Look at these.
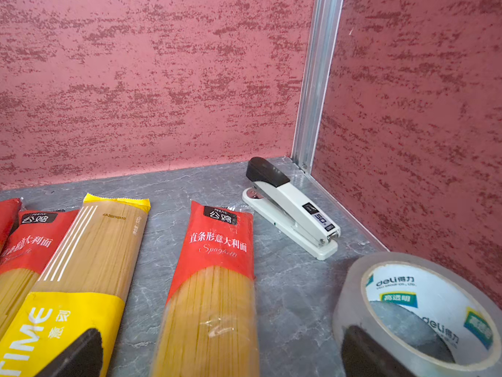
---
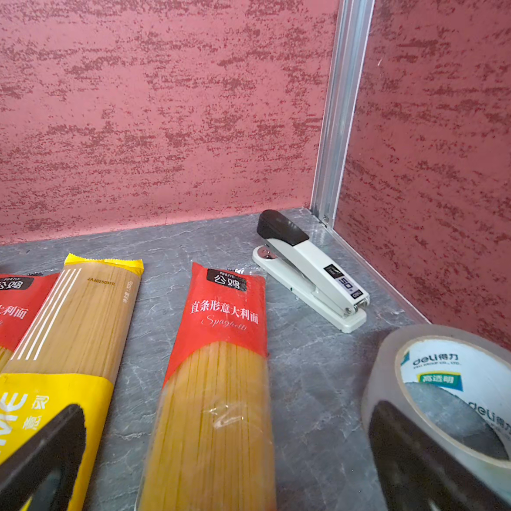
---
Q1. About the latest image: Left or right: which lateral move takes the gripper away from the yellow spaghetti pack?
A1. Right.

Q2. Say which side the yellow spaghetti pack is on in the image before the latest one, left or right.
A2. Left.

